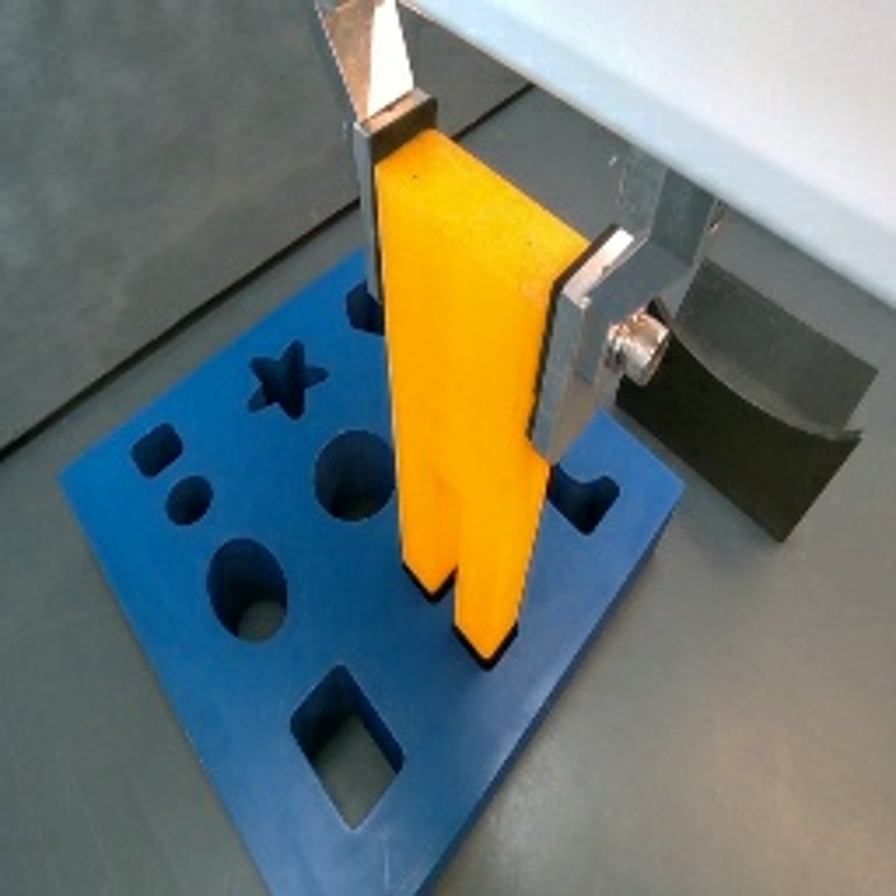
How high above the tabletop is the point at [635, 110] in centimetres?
About 23.7cm.
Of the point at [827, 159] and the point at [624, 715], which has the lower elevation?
The point at [624, 715].
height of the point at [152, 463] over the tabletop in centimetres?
About 3.5cm.
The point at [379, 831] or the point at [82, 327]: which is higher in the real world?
The point at [379, 831].
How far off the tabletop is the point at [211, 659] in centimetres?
About 5.0cm.
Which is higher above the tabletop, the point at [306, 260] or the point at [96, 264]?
The point at [96, 264].
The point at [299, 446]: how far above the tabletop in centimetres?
About 5.0cm.
